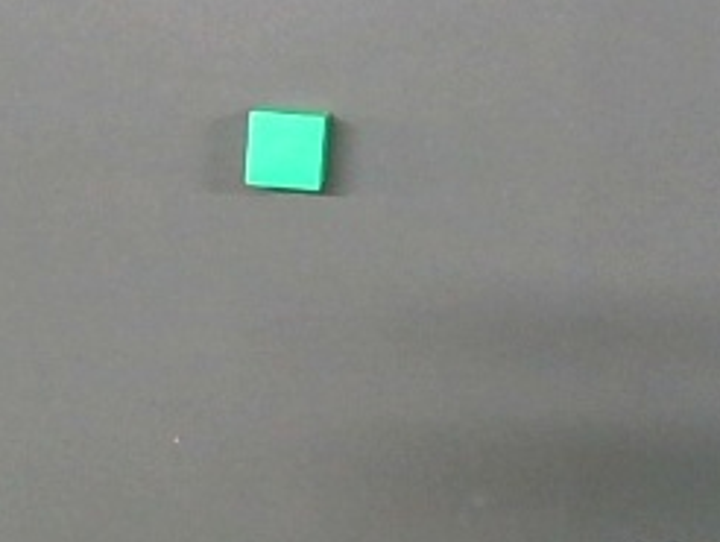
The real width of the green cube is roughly 37 millimeters.
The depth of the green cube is 536 millimeters.
